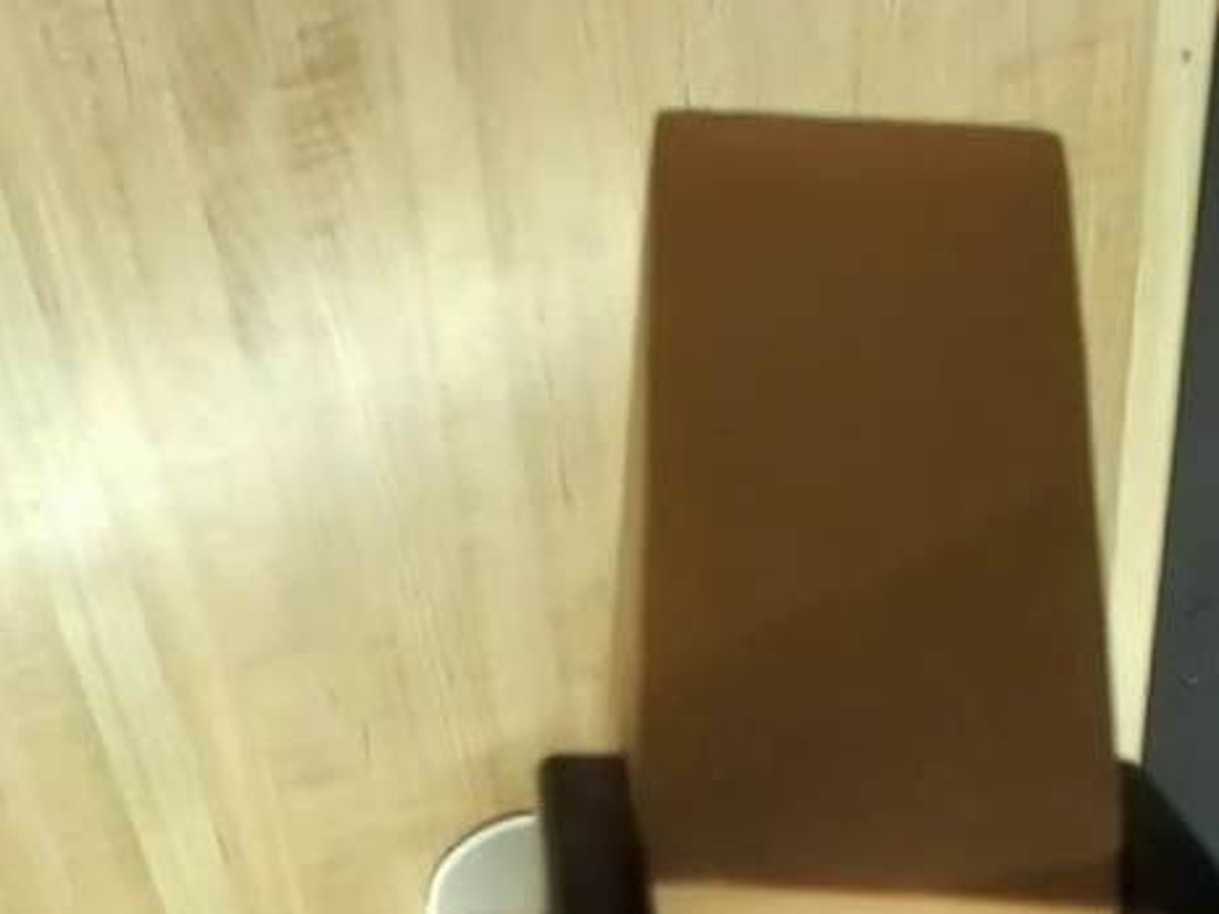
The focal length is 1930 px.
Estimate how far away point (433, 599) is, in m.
0.64
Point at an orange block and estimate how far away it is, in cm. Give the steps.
Location: (872, 520)
Opposite edges: (630, 621), (1104, 593)
Apparent size = √((1104 - 630)² + (621 - 593)²) = 475 px
True size ≈ 4.0 cm
Distance from the camera = focal length · true size / apparent size = 1930 · 4.0 / 475 = 16.3 cm
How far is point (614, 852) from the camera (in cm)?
14.6
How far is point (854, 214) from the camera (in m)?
0.18
